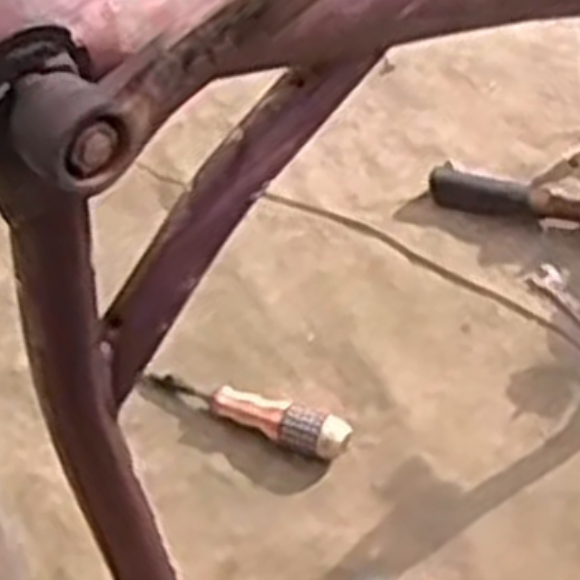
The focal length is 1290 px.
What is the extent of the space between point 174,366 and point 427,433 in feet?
0.695

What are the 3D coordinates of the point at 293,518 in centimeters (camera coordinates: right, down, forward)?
(0.2, 16.8, 97.7)

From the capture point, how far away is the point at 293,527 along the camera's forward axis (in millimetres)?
971

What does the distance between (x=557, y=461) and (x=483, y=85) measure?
17.18 inches

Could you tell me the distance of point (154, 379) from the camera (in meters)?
1.053

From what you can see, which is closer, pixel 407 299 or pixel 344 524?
pixel 344 524

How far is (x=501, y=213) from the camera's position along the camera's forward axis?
113.8 cm

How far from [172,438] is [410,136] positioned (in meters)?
0.388

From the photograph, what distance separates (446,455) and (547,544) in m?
0.099

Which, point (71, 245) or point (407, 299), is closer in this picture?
point (71, 245)

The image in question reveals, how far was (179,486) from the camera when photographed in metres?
0.989

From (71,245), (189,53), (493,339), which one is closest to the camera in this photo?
(189,53)

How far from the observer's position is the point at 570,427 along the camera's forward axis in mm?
1013

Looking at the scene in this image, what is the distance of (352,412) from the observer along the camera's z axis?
1.034 meters

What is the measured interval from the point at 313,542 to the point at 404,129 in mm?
439

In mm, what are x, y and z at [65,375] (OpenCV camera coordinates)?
(-85, 32, 492)

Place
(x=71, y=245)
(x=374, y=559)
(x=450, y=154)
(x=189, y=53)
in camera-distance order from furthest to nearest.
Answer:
(x=450, y=154)
(x=374, y=559)
(x=71, y=245)
(x=189, y=53)

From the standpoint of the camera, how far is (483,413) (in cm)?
102.7

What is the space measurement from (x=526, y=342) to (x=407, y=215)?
17.2 cm

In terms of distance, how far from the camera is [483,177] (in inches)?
45.23

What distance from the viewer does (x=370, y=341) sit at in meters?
1.075

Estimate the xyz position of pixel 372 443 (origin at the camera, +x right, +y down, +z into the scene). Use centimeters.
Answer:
(6.4, 11.8, 101.1)

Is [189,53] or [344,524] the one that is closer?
[189,53]
